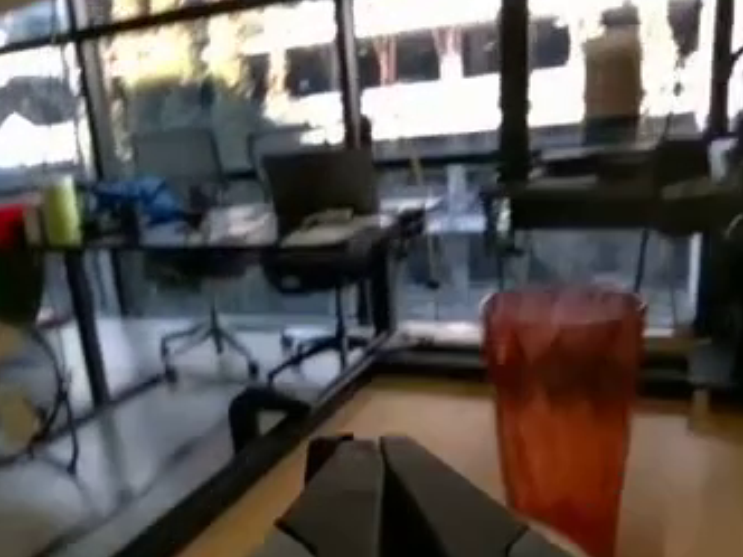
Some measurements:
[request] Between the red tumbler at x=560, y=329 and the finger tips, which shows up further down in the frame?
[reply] the finger tips
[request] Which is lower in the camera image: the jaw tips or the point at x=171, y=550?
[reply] the point at x=171, y=550
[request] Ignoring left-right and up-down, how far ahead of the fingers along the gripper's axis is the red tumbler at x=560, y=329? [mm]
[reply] 274
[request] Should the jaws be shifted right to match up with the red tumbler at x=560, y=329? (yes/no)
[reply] yes
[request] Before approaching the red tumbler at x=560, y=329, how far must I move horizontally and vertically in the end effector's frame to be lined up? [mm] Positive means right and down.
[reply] [126, 70]
